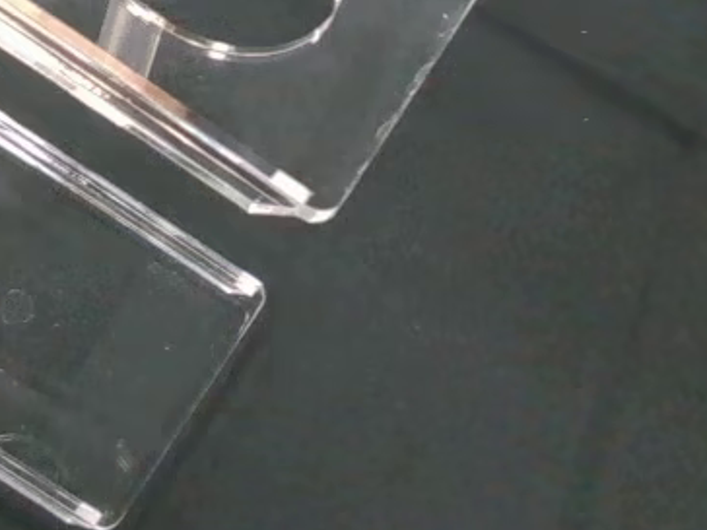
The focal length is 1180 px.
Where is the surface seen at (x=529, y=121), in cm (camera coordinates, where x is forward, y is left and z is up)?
(47.1, -7.0, 5.8)

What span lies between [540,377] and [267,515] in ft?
0.376

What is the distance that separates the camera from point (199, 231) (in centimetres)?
39.8

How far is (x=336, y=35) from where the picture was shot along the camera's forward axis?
215mm

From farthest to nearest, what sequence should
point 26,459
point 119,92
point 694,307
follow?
1. point 694,307
2. point 26,459
3. point 119,92

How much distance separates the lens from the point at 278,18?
8.39 inches

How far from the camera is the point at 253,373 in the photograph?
15.08 inches

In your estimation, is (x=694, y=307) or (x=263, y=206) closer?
(x=263, y=206)

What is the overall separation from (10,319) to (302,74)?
0.187 metres

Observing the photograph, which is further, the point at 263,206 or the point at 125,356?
the point at 125,356

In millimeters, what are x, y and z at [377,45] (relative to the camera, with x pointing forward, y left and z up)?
(218, -4, 41)

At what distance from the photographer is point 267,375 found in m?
0.384

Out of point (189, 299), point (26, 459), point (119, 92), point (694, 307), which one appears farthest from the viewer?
point (694, 307)

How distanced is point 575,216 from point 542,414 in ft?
0.282

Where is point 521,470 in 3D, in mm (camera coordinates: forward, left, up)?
(403, -57, -70)

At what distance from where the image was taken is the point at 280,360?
38.9 centimetres

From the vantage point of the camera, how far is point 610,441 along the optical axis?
0.421m

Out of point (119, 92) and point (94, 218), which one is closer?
point (119, 92)

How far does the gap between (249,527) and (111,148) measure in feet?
0.440

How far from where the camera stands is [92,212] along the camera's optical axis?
0.387 metres

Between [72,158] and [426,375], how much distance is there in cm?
13.9

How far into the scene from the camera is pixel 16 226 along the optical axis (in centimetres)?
37.6
